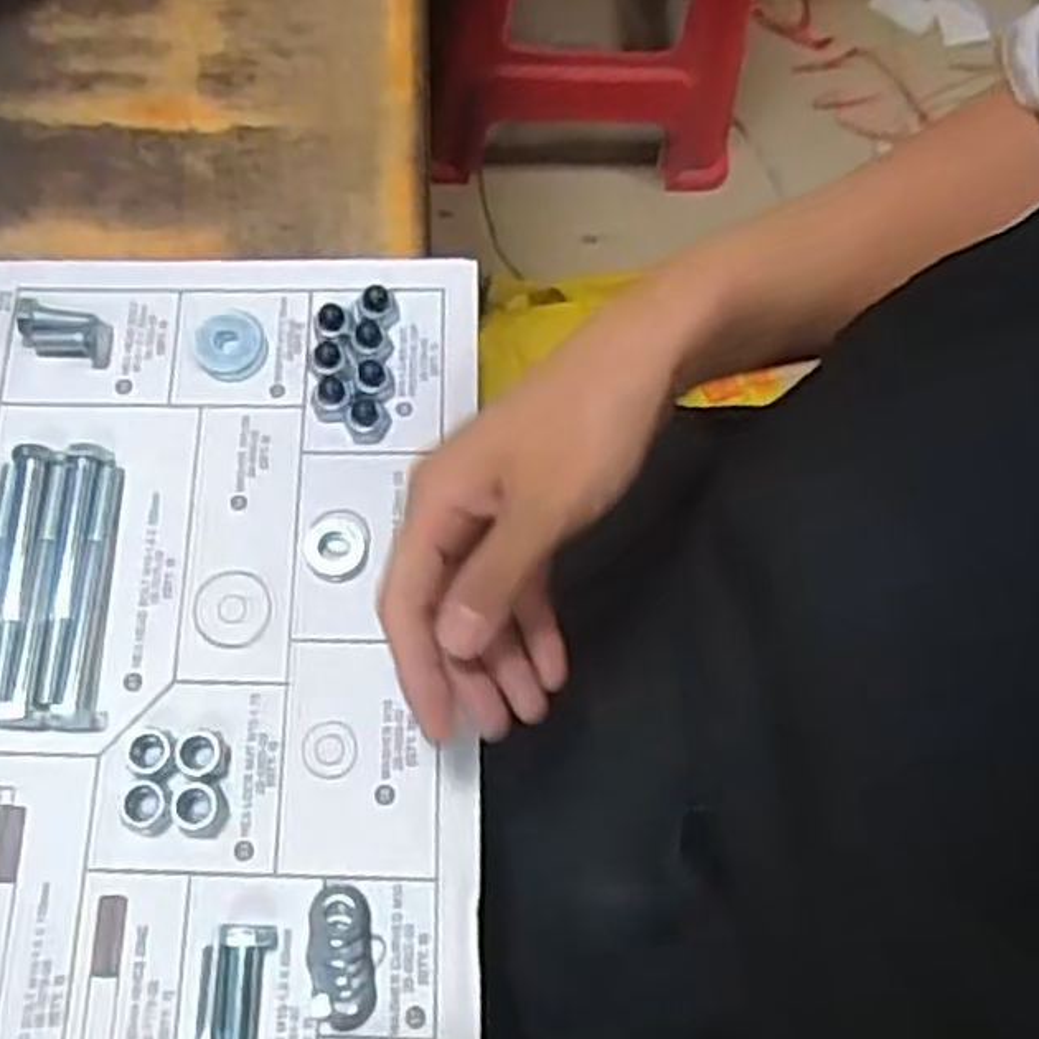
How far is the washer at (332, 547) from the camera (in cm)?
43.6
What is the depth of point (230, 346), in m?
0.466
